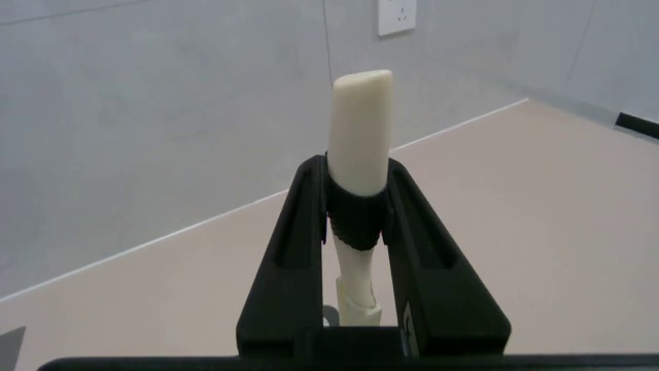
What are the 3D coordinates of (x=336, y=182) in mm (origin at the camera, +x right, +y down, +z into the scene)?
(2, -3, 101)

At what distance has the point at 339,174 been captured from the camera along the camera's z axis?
9.8 centimetres

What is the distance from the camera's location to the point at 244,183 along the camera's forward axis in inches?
21.95

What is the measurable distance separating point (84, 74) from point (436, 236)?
44.1 centimetres

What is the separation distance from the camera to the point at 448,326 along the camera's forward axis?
0.06m

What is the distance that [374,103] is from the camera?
85 mm

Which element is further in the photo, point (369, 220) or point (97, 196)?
point (97, 196)

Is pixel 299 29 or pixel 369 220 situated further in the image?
pixel 299 29

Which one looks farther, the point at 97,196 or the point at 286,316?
the point at 97,196

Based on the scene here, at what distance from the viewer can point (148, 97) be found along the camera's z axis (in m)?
0.42

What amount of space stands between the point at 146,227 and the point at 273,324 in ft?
1.72

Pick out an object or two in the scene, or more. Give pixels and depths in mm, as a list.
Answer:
- handle (359, 123): 87 mm

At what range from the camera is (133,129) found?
1.409 ft

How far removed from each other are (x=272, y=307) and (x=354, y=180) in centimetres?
4.5

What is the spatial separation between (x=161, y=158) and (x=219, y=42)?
17.6cm

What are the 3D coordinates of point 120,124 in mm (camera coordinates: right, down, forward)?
(-259, -85, 419)

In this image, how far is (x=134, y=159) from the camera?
17.72 inches

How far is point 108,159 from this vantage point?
1.424ft
